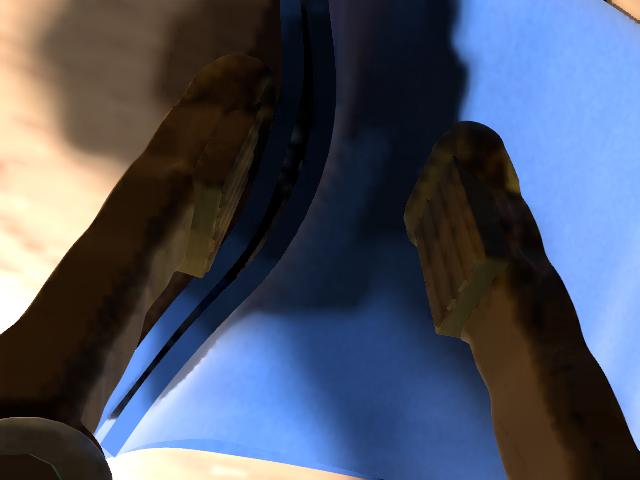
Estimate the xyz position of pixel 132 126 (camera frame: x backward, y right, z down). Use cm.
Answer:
(-14.6, -4.5, -2.7)

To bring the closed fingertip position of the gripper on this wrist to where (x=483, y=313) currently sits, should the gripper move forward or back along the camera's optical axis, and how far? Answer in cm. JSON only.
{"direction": "back", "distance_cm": 2.7}

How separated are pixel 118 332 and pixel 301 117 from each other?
0.064 meters

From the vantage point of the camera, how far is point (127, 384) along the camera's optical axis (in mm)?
131

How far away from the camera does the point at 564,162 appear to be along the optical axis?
0.607 feet

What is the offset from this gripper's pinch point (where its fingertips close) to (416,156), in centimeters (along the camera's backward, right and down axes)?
(-3.1, 2.1, -0.3)

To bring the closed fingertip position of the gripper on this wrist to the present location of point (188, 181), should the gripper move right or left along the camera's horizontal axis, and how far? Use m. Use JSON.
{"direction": "left", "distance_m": 0.026}

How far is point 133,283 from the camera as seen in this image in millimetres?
80

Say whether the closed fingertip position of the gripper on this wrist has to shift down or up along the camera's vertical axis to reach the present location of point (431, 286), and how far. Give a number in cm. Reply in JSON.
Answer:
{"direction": "down", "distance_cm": 2.9}

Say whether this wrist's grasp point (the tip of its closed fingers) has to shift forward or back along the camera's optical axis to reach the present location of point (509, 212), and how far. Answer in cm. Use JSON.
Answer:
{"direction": "back", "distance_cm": 2.0}

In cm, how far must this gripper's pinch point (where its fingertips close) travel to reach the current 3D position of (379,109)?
3.0

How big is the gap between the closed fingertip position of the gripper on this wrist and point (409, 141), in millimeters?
36

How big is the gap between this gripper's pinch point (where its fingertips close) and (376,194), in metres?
0.032

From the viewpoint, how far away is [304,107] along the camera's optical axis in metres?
0.124

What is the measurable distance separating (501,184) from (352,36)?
0.051m

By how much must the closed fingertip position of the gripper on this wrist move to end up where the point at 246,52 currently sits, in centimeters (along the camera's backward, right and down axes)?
(-1.9, -2.4, -2.8)

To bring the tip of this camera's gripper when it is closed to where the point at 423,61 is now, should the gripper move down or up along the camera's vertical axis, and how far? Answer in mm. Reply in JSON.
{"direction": "up", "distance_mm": 28}

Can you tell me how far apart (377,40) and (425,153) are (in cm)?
3.3

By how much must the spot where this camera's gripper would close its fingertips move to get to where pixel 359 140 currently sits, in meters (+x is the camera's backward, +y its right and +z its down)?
(-0.024, 0.005, -0.006)

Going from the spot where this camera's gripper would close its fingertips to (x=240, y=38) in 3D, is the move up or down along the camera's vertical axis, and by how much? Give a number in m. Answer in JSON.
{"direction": "up", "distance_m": 0.031}
